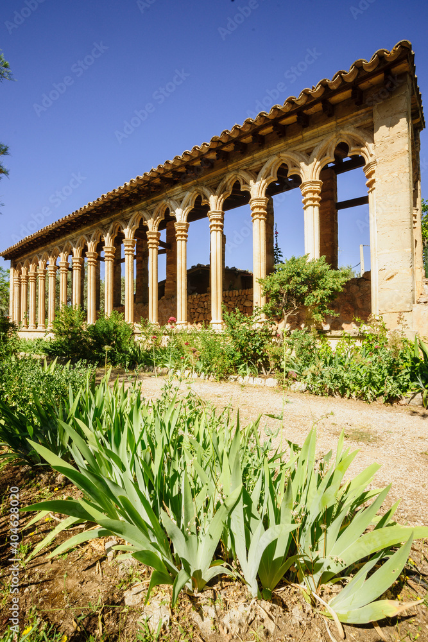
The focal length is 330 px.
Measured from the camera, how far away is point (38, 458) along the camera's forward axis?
219 centimetres

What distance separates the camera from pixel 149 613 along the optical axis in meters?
1.18

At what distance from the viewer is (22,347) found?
25.5 feet

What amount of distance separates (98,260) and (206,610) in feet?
44.7

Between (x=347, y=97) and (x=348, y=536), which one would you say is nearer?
(x=348, y=536)

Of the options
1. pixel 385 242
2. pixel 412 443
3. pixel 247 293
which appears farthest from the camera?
pixel 247 293

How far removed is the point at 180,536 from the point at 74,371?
259 centimetres

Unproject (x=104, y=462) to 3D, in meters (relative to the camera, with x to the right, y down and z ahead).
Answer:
(-0.52, 0.68, 1.55)

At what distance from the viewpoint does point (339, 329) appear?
21.1 feet

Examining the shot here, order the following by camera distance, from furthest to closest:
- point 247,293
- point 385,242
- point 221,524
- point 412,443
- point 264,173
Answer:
point 247,293 → point 264,173 → point 385,242 → point 412,443 → point 221,524

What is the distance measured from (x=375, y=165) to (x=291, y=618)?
6.32 m

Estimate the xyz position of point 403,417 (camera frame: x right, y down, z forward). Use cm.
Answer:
(216, 110, 371)

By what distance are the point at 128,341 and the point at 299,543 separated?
23.7ft

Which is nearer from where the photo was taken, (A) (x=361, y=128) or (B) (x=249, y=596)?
(B) (x=249, y=596)

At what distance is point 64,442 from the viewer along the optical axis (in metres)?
2.09

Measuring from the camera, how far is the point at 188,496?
117 centimetres

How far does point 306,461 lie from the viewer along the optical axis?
4.79 ft

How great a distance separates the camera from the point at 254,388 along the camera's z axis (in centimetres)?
519

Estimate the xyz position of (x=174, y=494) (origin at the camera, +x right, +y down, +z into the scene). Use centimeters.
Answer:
(-17, 75, 141)

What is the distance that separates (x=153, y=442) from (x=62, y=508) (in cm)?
58

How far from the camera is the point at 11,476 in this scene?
222 cm

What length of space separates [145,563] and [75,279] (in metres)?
13.7

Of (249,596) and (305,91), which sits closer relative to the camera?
(249,596)
